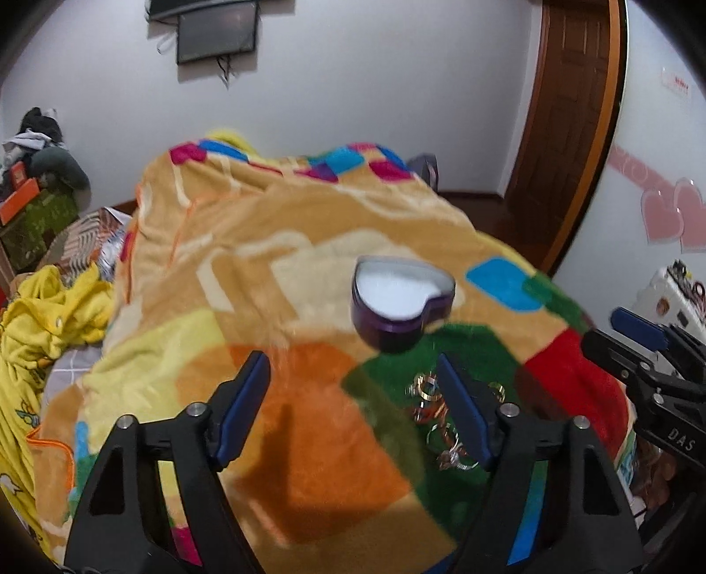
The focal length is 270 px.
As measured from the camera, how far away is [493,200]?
2.055 meters

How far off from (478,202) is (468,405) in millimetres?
2256

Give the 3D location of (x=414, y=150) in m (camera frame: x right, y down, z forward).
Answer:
(0.392, -0.857, 1.557)

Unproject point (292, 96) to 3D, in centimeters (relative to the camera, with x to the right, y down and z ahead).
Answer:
(-31.3, -95.9, 112.0)

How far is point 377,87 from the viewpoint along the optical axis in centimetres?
120.2

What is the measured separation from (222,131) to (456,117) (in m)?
1.430

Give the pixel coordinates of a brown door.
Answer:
(569, 115)

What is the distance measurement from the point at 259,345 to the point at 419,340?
0.132 metres

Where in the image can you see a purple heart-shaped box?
[402,301]

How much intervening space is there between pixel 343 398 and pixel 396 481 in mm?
66

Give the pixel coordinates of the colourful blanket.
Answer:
(282,247)

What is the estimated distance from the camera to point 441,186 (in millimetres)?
1822

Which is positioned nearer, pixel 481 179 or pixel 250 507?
pixel 250 507

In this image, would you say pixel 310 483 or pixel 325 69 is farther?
pixel 325 69

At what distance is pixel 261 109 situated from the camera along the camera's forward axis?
3.653 ft

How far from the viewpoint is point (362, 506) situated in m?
0.111

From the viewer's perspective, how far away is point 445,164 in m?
1.695

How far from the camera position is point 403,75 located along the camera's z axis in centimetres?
118.0

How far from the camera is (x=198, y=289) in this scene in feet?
0.810

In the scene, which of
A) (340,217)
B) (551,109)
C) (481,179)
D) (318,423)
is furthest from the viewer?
(481,179)
